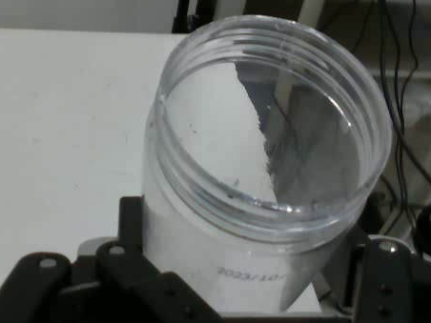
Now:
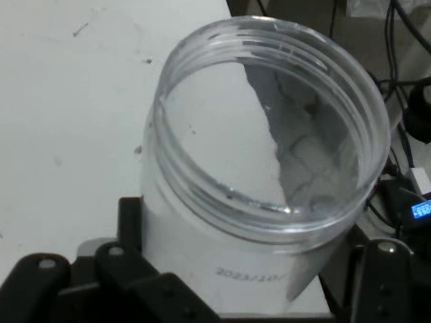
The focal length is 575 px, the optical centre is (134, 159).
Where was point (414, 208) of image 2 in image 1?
hidden
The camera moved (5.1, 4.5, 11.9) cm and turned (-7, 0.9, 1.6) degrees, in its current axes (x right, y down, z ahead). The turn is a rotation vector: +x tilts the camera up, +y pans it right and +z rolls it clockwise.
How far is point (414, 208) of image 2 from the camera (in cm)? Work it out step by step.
Match in image 1: hidden, so can't triangulate
Estimated depth: about 71.8 cm
